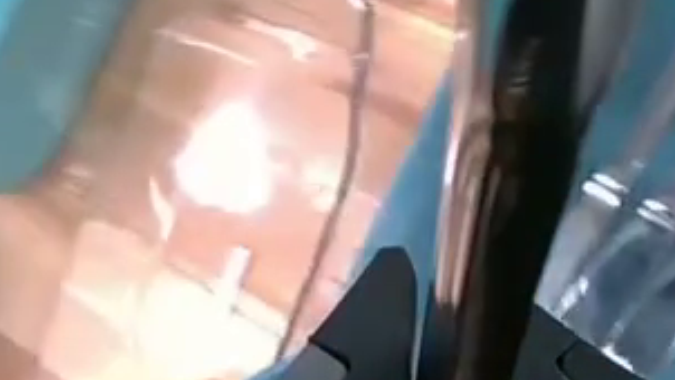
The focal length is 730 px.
Tell me the distance between the camera and the spot at (101, 220). I need it in centimetres. 35.3 centimeters
Estimate the true distance between the spot at (137, 173) and the spot at (213, 144). I need it in centimetres. 4.3 centimeters
Quick one: depth of the spot at (213, 144), in centimetres? 33.3 centimeters
what depth is the spot at (280, 206) at
I need it in centimetres. 31.6 centimeters
Which would the camera see as farther away: the spot at (137, 173) or the spot at (352, 260)? the spot at (137, 173)
